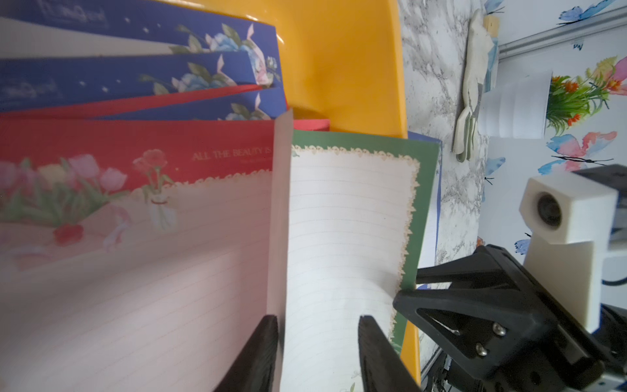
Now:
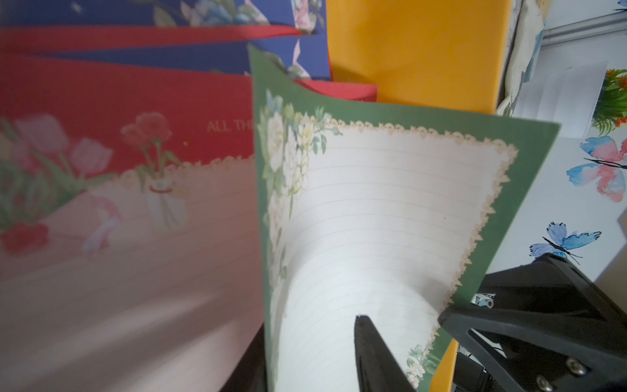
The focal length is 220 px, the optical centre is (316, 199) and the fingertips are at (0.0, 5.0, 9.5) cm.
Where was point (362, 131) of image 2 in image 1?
[315, 153]
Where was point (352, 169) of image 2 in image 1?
[309, 182]
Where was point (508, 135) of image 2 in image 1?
[412, 152]
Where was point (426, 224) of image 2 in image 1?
[372, 224]
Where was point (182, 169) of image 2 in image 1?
[174, 187]
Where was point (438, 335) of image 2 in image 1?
[396, 322]
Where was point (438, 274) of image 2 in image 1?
[387, 267]
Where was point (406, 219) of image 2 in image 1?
[356, 221]
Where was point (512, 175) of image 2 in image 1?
[420, 181]
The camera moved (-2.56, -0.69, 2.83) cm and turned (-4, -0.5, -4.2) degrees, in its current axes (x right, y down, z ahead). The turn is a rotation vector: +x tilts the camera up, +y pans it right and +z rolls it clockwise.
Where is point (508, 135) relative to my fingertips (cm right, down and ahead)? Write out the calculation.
Same point in image 1: (412, 152)
Lens distortion: small
Without the rotation = (412, 152) rotated by (4, 0.5, 4.2) degrees = (420, 143)
Shift in x = 420 − 508 = -88 px
Pixels from centre = 420 − 316 = 104 px
Depth = (focal length × move right − pixels from centre × move ahead) / shift = (220 × (-2.56) − 104 × 2.83) / (-88) = (-563.2 − 294.32) / (-88) = -857.52 / (-88) = 9.7 cm
Right of the camera ≈ 8.6 cm
Down from the camera ≈ -2.7 cm
From the fingertips = (right, down, depth) − fingertips = (8.6, -2.7, 9.7) − (0.0, 5.0, 9.5) = (8.6, -7.7, 0.2) cm
If I closed now, would that point be between the fingertips? no
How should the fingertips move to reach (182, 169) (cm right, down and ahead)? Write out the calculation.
Same point in image 1: (174, 187)
Lens distortion: small
Without the rotation = (174, 187) rotated by (4, 0.5, 4.2) degrees = (177, 161)
Shift in y = 161 − 169 = -8 px, too small to triangulate
Estimated depth ≈ 7.7 cm
Right of the camera = (x − centre x) × depth / focal length = (182 − 316) × 7.7 / 220 = -4.7 cm
Down from the camera = (y − centre y) × depth / focal length = (169 − 199) × 7.7 / 220 = -1.1 cm
From the fingertips = (right, down, depth) − fingertips = (-4.7, -1.1, 7.7) − (0.0, 5.0, 9.5) = (-4.7, -6.1, -1.8) cm
If I closed now, would that point be between the fingertips? no
